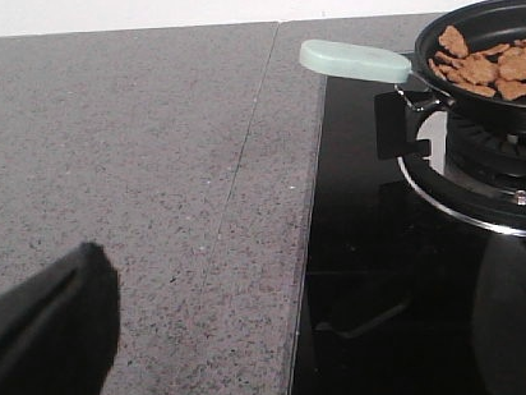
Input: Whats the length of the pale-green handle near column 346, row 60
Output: It measures roughly 6.3 centimeters.
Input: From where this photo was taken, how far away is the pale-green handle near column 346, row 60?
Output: Roughly 33.3 centimeters.
